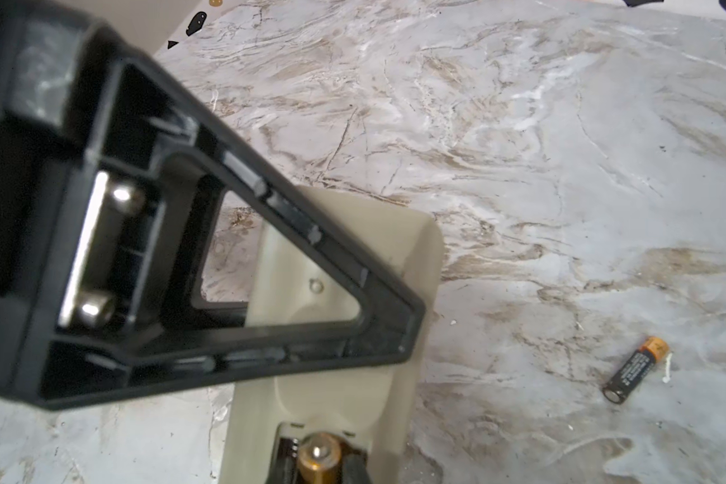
**Question:** A list of the two items meant to run from left to right was accidentally written right to left. Which item heads that mistaken list, the remote control or the loose battery near [634, 369]?
a. the loose battery b. the remote control
**Answer:** a

**Question:** If you stood behind the lens, would the loose battery near [634, 369] be on your right compared to the remote control?
a. yes b. no
**Answer:** a

**Question:** If the camera focused exactly on the loose battery near [634, 369], would the remote control be blurred because it lies behind the focus or in front of the focus?
a. in front of the focus b. behind the focus
**Answer:** a

**Question:** A laser rangefinder at the camera fires one pulse that strikes both the remote control and the loose battery near [634, 369]. Does the reflection off the remote control come back later?
a. yes b. no
**Answer:** b

